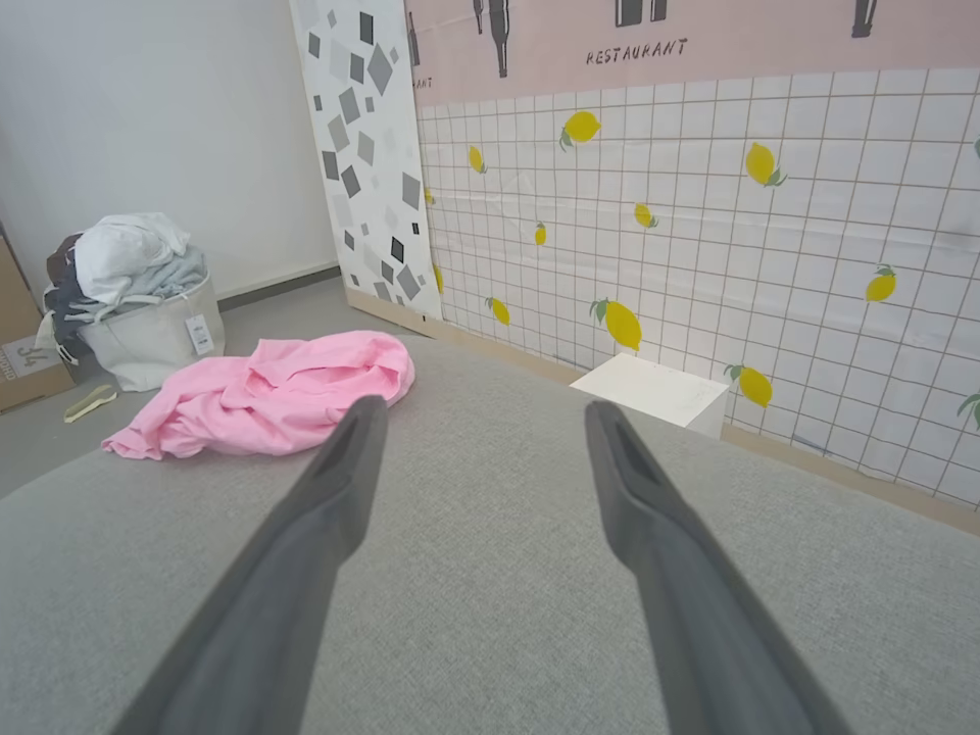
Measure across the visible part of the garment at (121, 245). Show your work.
Real span ≈ 17.5 cm
Edges: (102, 219), (142, 272)
Span in pixels = sqrt((142 - 102)^2 + (272 - 219)^2) = 66 px
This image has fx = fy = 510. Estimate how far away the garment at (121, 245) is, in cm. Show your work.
Depth = focal length * real span / span in pixels = 510 * 17.5 / 66 = 135.2 cm
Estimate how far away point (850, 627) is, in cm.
24.4
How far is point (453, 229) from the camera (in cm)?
123.9
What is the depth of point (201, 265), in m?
1.468
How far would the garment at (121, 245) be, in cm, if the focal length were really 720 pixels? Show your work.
Depth = focal length * real span / span in pixels = 720 * 17.5 / 66 = 190.9 cm
